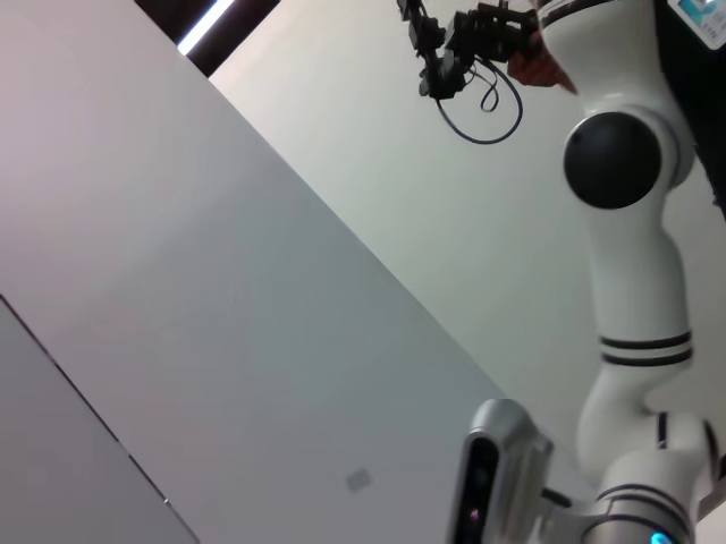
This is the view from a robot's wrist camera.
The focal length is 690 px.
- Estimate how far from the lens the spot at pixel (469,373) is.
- About 32.4 in.
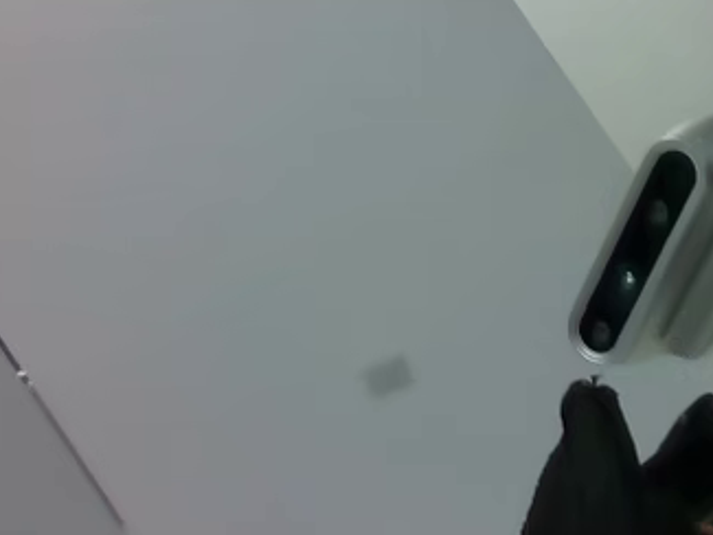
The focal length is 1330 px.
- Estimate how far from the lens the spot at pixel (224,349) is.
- About 33.9 in.
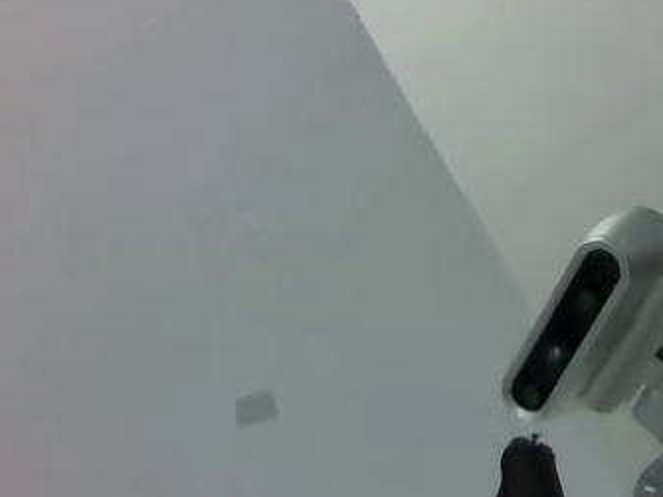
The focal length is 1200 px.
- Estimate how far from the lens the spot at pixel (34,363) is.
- About 33.2 in.
